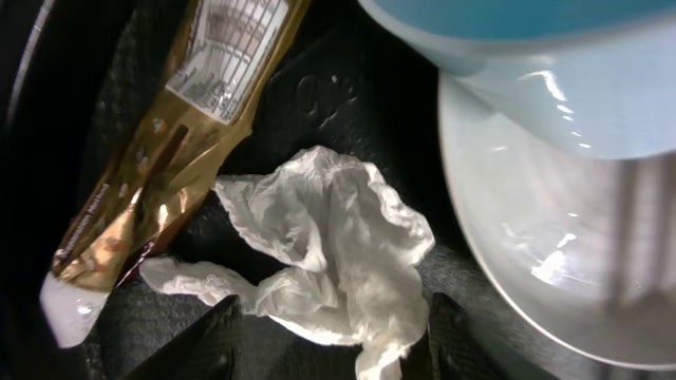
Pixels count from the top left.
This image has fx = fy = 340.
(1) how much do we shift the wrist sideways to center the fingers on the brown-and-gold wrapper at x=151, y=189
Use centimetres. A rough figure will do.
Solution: left: 4 cm
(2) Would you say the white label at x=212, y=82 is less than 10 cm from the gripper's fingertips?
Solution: yes
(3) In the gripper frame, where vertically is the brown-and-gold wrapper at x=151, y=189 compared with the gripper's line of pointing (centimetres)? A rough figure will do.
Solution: up: 4 cm
